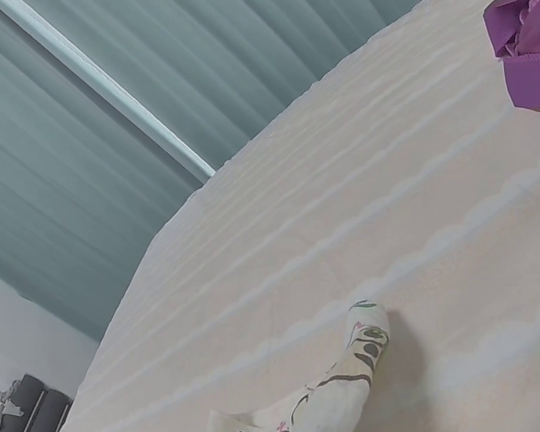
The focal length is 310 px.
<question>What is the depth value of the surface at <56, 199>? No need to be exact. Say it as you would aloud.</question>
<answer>one hundred fifty-three centimetres</answer>
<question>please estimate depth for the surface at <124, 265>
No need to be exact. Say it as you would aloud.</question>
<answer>one hundred seventy-seven centimetres</answer>
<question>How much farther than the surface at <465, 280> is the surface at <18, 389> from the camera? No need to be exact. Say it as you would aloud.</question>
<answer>one hundred twenty-five centimetres</answer>
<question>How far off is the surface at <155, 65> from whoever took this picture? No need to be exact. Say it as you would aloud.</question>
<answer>one hundred twenty-four centimetres</answer>
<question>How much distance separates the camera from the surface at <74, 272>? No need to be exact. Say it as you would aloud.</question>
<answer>one hundred seventy-seven centimetres</answer>
